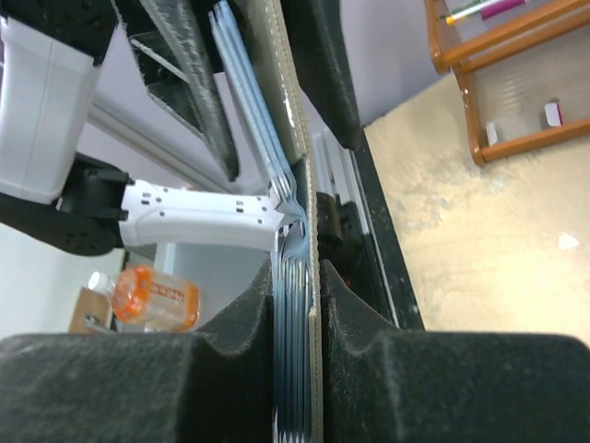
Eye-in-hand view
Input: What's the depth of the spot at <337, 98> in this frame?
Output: roughly 0.129 meters
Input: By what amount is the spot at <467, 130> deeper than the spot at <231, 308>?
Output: roughly 0.387 meters
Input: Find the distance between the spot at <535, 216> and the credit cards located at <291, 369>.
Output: roughly 0.432 meters
